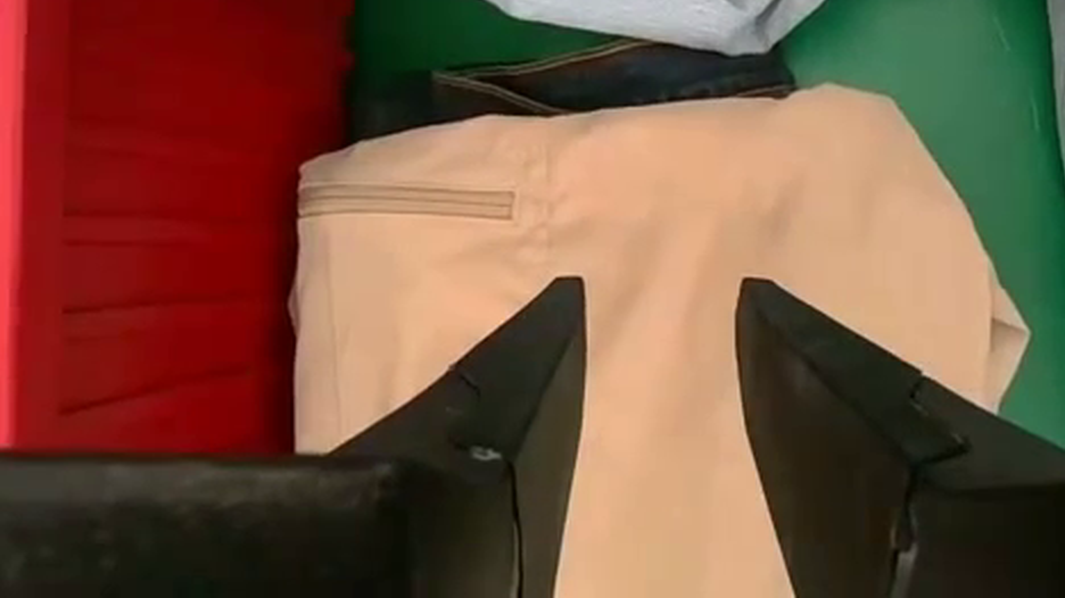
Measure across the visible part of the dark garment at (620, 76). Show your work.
Actual size ≈ 21.3 cm
Edges: (351, 105), (781, 60)
Size in pixels = sqrt((781 - 351)^2 + (105 - 60)^2) = 432 px
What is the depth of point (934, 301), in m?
0.26
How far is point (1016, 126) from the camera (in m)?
0.30
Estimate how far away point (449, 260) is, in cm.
29.9
